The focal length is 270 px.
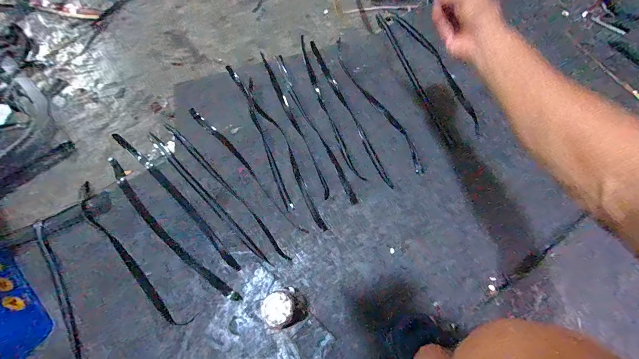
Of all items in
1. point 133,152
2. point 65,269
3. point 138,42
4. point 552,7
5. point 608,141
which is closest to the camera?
point 608,141

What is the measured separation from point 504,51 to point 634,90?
0.566m

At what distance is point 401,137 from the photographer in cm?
67.5

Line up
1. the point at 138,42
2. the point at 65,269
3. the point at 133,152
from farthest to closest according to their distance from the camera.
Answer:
the point at 138,42, the point at 133,152, the point at 65,269

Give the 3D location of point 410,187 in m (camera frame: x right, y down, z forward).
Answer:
(0.213, 0.018, 0.644)

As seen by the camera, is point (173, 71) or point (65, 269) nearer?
point (65, 269)

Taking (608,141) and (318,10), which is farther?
(318,10)

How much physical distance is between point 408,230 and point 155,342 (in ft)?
1.821

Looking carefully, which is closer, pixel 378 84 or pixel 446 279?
pixel 446 279

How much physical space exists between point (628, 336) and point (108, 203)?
1.079m

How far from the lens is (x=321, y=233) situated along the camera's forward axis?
61.4 cm

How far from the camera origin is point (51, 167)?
67.7cm

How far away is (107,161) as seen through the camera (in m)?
0.689

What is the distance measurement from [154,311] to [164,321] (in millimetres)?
31

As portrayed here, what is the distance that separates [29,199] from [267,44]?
709 millimetres

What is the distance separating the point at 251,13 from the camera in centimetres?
89.7

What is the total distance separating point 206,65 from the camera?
2.652 ft

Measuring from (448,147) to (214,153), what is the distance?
57.3 centimetres

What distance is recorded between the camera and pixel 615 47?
664mm

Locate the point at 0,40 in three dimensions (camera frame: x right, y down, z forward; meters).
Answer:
(-0.969, -0.424, 0.835)

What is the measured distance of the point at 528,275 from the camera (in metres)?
0.558

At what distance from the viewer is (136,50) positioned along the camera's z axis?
2.763 feet

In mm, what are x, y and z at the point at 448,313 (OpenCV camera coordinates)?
(260, 269, 552)
